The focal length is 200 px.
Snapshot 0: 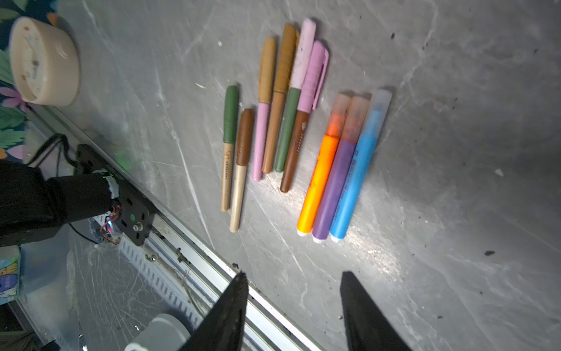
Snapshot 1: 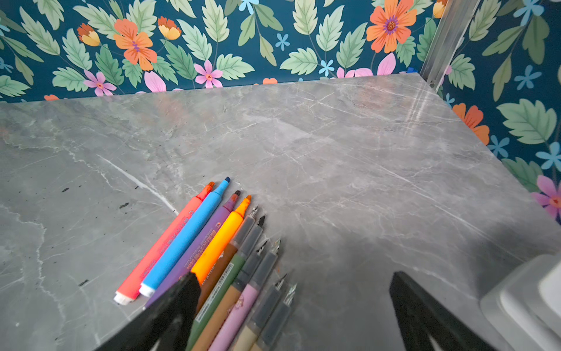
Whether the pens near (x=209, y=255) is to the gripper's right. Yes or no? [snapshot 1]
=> no
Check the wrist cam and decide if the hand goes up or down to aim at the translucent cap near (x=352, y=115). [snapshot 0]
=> Head up to aim at the translucent cap near (x=352, y=115).
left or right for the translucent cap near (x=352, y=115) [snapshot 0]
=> That's right.
